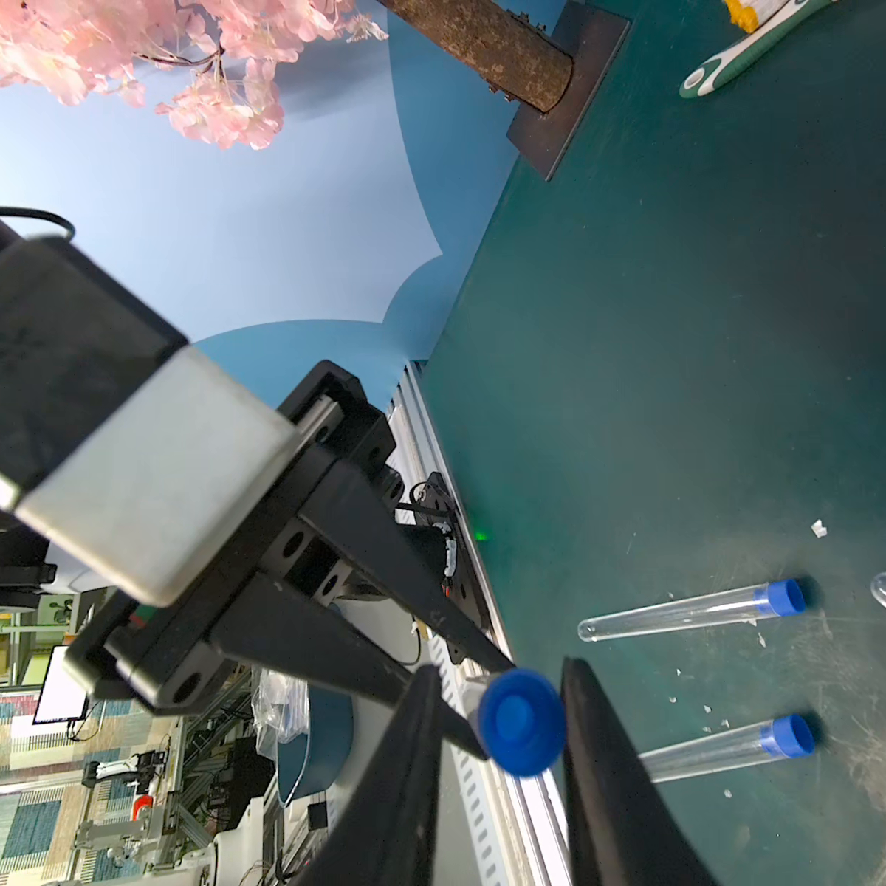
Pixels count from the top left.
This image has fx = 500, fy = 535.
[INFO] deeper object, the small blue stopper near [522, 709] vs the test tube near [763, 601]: The test tube.
